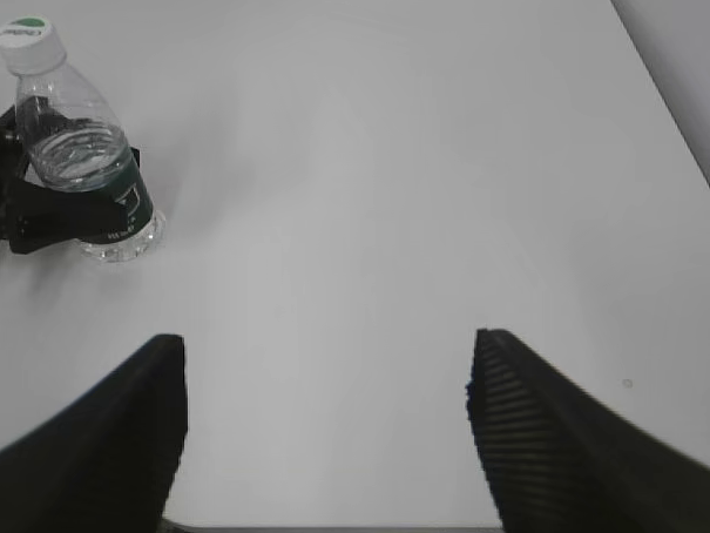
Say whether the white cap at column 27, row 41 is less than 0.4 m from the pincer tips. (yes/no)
Yes.
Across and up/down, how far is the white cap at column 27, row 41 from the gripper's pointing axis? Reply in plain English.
Go 0.159 m left and 0.048 m up.
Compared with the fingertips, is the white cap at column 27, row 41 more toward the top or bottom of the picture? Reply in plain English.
The white cap at column 27, row 41 is nearer the top of the picture than the fingertips.
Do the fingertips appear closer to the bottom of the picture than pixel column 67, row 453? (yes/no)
No.
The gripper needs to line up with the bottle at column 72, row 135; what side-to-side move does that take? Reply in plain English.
Looks like 0.154 m left.
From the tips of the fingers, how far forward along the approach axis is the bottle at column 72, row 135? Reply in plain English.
Approx. 0.258 m.
